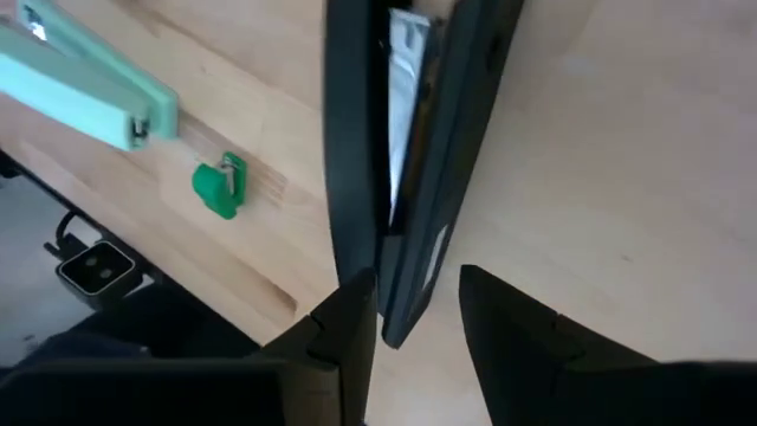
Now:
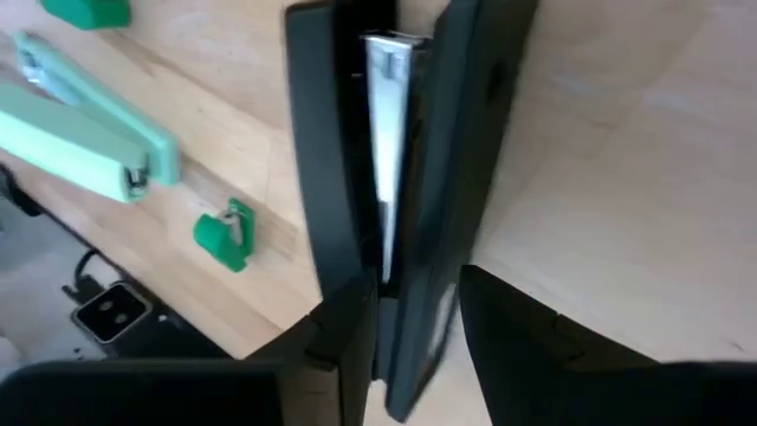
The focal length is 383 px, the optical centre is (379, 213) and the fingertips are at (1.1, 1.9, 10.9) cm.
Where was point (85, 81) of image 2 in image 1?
[88, 37]
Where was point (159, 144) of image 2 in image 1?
[159, 100]
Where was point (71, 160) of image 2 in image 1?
[79, 107]
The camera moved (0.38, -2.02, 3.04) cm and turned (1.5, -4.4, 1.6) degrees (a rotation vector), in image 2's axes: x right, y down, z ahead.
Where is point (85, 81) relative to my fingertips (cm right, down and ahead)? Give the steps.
In image 1: (88, 37)
Lens distortion: small
Corrected for the turn = (88, 37) rotated by (-1.5, 4.4, -1.6) degrees = (130, 65)
Disparity in x = 130 - 85 = 45 px
Pixels from centre = 130 - 379 = -249 px
Depth = (focal length · move right - pixels from centre · move ahead) / disparity = (383 · 0.38 - (-249) · 3.04) / 45 = (145.54 - (-756.96)) / 45 = 902.5 / 45 = 20.1 cm
Right of the camera ≈ -15.7 cm
Down from the camera ≈ -7.1 cm
Offset = (right, down, depth) - fingertips = (-15.7, -7.1, 20.1) - (1.1, 1.9, 10.9) = (-16.8, -9.0, 9.2) cm
Between the fingers? no
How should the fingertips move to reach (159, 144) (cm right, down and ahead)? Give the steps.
In image 1: (159, 100)
Lens distortion: small
Corrected for the turn = (159, 100) rotated by (-1.5, 4.4, -1.6) degrees = (195, 121)
Disparity in x = 195 - 159 = 36 px
Pixels from centre = 195 - 379 = -184 px
Depth = (focal length · move right - pixels from centre · move ahead) / disparity = (383 · 0.38 - (-184) · 3.04) / 36 = (145.54 - (-559.36)) / 36 = 704.9 / 36 = 19.6 cm
Right of the camera ≈ -11.4 cm
Down from the camera ≈ -3.6 cm
Offset = (right, down, depth) - fingertips = (-11.4, -3.6, 19.6) - (1.1, 1.9, 10.9) = (-12.5, -5.5, 8.7) cm
Between the fingers? no
